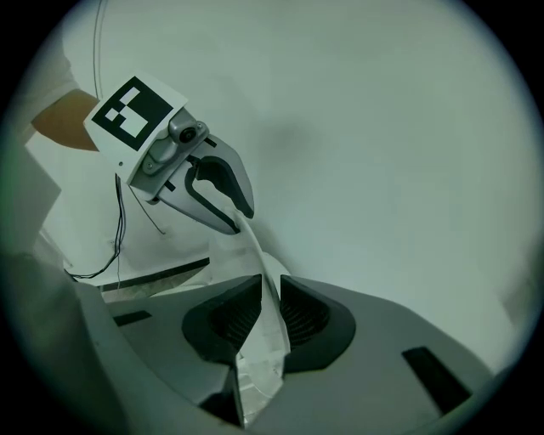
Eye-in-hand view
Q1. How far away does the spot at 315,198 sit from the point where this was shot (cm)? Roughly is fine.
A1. The depth is 44 centimeters.

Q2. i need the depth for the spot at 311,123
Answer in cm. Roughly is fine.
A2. The camera is 37 centimeters from the spot at 311,123.

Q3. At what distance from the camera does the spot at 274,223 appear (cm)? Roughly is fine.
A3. I'd estimate 69 centimeters.

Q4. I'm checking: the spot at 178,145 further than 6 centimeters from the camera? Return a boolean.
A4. true

